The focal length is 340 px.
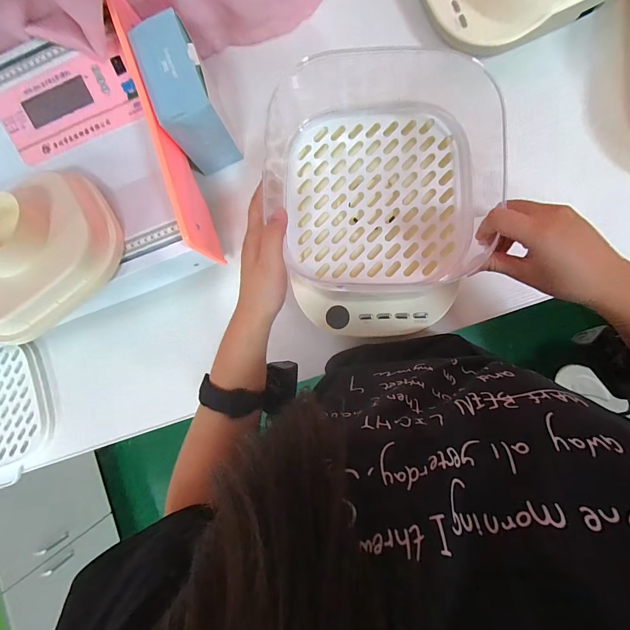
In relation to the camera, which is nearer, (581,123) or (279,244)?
(279,244)

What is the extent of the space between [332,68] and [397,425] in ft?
1.484

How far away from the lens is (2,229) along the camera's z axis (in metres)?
0.451

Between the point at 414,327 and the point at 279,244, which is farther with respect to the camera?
the point at 414,327

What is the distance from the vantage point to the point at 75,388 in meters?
0.634

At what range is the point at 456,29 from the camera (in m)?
0.486

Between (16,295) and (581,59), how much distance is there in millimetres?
898

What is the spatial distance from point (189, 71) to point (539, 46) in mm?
527

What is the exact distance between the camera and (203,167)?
0.560m

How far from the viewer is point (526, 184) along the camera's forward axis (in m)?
0.571

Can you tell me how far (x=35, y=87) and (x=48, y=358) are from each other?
0.425 metres

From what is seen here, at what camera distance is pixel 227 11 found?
51.1 centimetres

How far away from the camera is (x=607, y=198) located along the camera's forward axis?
0.509m

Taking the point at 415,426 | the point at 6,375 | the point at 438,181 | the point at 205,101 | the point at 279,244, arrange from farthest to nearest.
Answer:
the point at 6,375 > the point at 205,101 > the point at 438,181 > the point at 279,244 > the point at 415,426

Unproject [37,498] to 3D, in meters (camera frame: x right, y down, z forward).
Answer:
(-0.962, 0.637, 1.198)

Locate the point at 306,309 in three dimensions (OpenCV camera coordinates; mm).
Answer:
(-11, -8, 489)

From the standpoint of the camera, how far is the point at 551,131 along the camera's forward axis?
1.726 ft

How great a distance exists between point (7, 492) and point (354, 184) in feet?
4.665

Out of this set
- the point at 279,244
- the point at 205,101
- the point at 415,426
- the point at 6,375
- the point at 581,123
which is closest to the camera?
the point at 415,426

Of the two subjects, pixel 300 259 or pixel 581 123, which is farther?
pixel 581 123

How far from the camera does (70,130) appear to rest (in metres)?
0.532

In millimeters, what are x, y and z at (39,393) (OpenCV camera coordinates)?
(-475, 136, 599)

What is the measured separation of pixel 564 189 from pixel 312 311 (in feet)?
1.516
